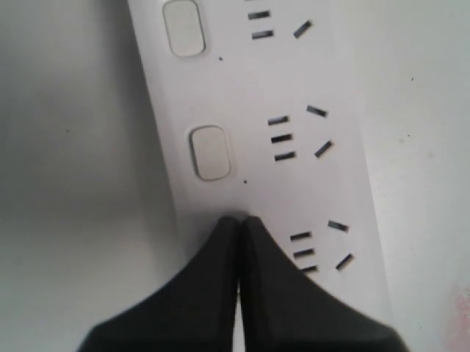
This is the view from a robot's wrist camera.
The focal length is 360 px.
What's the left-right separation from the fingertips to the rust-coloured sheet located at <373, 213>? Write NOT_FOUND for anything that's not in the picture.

NOT_FOUND

